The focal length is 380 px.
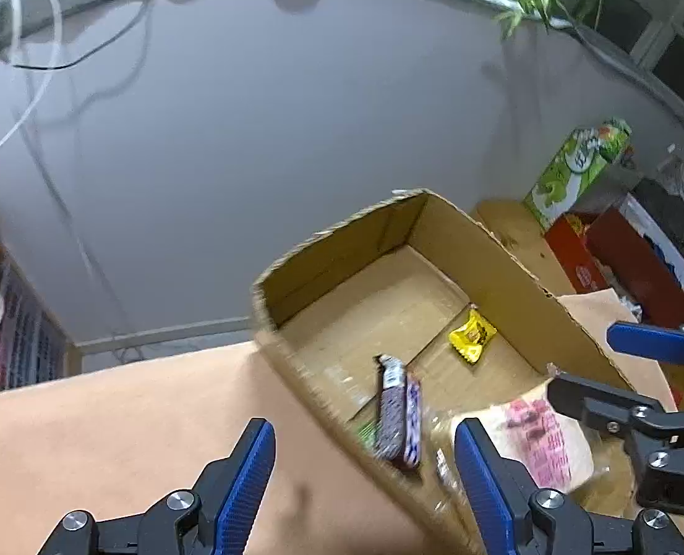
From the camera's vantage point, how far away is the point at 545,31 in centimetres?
45.3

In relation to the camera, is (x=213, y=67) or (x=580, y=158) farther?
(x=580, y=158)

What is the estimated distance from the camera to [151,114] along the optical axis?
0.44 meters

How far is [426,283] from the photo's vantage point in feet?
0.96

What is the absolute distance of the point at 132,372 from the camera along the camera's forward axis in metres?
0.21

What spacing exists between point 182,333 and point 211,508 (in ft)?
3.00

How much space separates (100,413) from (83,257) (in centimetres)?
53.8

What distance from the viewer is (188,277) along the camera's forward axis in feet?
2.44

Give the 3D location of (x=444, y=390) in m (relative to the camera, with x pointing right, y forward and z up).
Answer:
(0.070, 0.243, -0.076)

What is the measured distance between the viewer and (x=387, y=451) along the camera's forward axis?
0.18m

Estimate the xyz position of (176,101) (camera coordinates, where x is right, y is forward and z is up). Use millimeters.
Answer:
(-223, 439, 244)

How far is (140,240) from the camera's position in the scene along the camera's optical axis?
2.025 feet

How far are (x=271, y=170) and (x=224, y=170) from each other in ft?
0.25

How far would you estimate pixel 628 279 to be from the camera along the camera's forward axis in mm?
626

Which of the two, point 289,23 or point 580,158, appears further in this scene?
point 580,158

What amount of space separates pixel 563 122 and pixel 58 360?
47.70 inches

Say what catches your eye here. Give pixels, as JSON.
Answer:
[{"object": "peach cloth", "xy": [33, 442]}]
